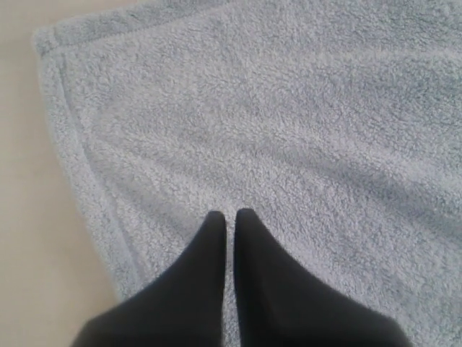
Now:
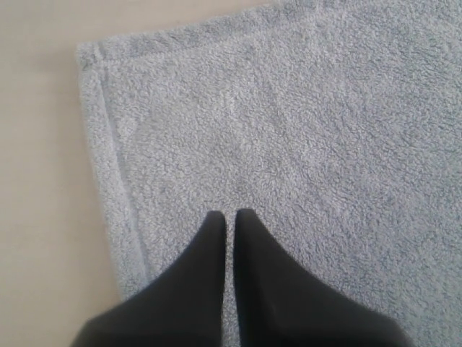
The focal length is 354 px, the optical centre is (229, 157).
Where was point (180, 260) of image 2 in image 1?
on the gripper
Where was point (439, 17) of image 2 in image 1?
out of view
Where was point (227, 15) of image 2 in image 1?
out of view
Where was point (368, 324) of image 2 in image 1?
on the gripper
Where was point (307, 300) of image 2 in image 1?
on the gripper
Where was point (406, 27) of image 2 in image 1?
out of view
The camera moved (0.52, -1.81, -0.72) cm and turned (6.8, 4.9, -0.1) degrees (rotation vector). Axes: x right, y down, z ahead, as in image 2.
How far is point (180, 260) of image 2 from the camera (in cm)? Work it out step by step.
Same point in image 1: it moves with the camera, so can't triangulate
Estimated depth ≈ 8.1 cm
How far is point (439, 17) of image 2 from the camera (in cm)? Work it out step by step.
Same point in image 1: out of view, so can't triangulate
Estimated depth ≈ 27.8 cm
